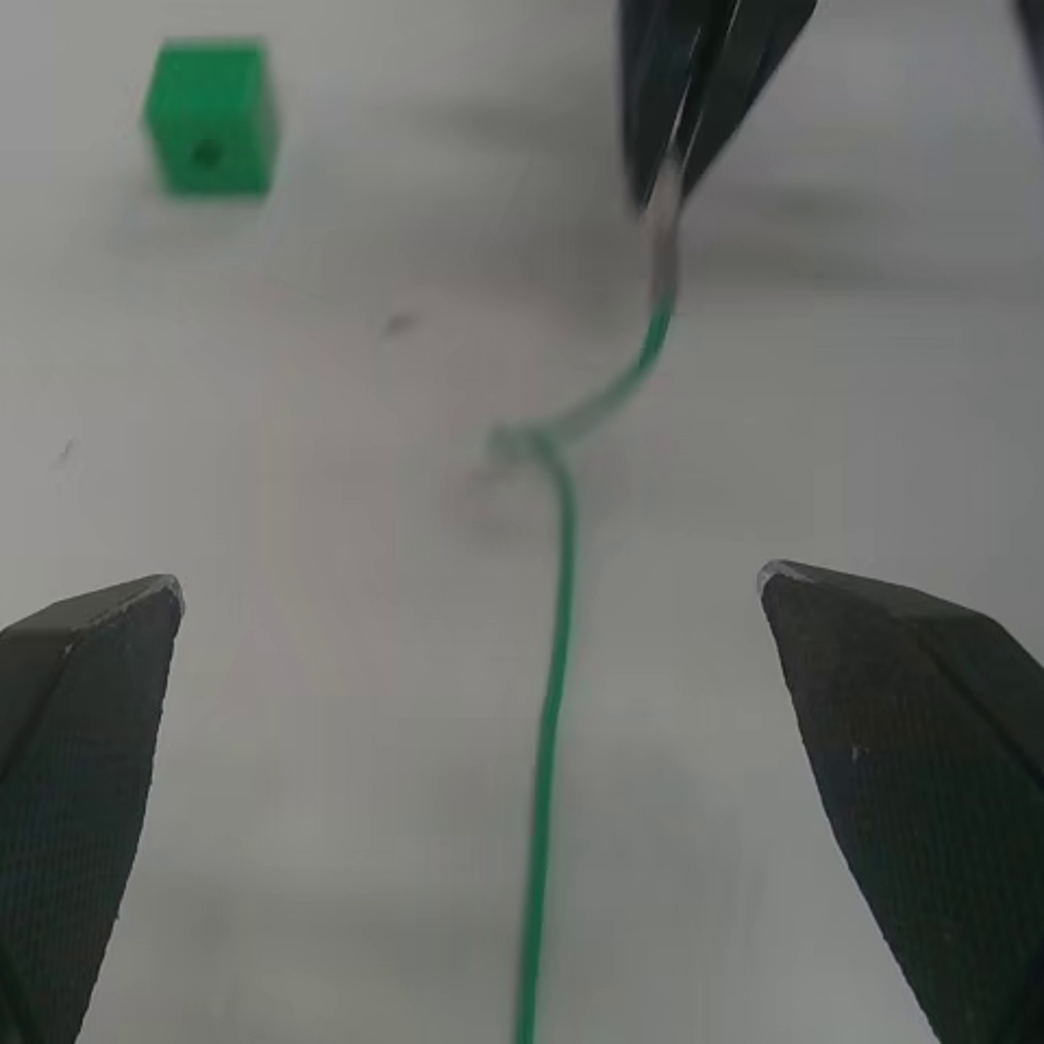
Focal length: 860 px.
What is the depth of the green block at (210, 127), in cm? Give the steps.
Physical span ≈ 4.5 cm
Opposite edges: (210, 42), (210, 194)
Span in the image = 194 - 42 = 152 px
Depth = focal length · physical span / span in the image = 860 · 4.5 / 152 = 25.5 cm
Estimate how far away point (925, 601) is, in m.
0.080
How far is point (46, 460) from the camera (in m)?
0.226
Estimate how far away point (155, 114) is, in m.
0.250
